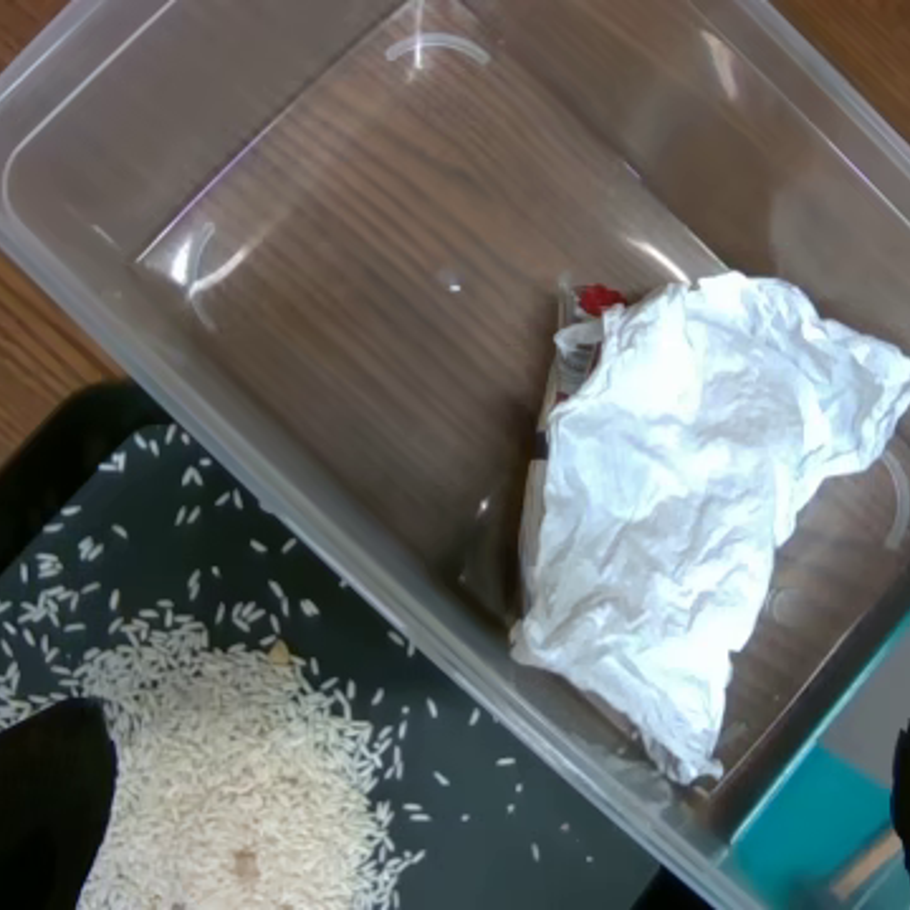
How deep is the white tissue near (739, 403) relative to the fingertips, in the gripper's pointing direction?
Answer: Approximately 18.5 cm.
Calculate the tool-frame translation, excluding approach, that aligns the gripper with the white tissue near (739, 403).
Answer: Right: 7.8 cm; down: 3.3 cm.
